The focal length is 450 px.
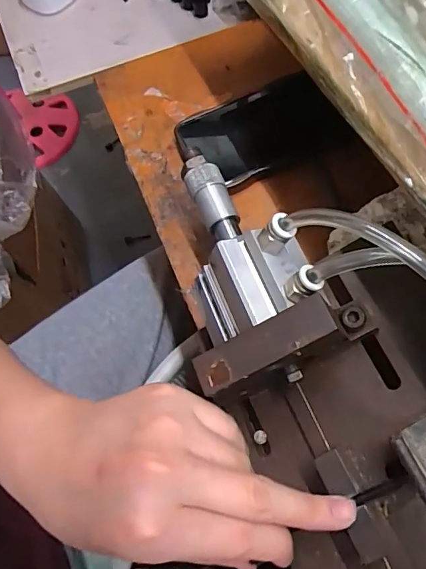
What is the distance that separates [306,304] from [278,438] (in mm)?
101

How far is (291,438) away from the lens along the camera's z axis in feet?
0.863

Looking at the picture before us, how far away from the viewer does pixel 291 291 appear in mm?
220

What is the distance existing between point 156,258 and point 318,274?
1.139ft

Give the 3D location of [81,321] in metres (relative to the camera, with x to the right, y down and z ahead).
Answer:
(-0.138, 0.038, 0.496)

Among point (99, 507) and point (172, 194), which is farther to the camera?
point (172, 194)

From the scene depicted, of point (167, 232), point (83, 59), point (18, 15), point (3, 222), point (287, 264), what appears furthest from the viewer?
point (3, 222)

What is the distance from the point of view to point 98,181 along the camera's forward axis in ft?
4.212

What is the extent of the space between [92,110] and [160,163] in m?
1.081

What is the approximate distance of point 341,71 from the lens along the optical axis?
0.219 m

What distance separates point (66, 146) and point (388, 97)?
1279mm

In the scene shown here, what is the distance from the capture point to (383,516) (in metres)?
0.233

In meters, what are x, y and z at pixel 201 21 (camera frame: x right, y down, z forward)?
(-0.011, -0.265, 0.442)

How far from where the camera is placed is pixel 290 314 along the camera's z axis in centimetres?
20.8

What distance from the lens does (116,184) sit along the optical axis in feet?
4.103

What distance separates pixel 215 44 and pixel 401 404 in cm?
35.6

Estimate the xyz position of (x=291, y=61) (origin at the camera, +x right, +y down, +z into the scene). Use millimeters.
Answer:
(70, -196, 380)

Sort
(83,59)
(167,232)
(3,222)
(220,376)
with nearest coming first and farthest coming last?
(220,376) < (167,232) < (83,59) < (3,222)

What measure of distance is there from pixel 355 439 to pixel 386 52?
0.665 feet

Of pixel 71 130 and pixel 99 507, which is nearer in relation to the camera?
pixel 99 507

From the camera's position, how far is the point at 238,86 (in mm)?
394

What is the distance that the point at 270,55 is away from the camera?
389 mm

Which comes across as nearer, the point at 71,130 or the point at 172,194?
the point at 172,194
